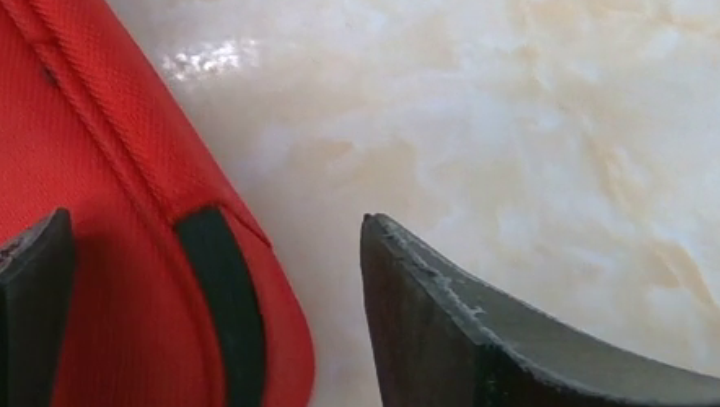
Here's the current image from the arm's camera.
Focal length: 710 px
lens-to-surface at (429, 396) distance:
10.8 centimetres.
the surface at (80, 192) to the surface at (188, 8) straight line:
12.6 centimetres.
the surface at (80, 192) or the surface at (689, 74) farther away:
The surface at (689, 74).
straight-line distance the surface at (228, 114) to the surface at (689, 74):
14.6 centimetres.
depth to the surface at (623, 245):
22.6 centimetres.
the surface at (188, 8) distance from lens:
24.8 centimetres.
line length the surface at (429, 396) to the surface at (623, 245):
13.6 centimetres.
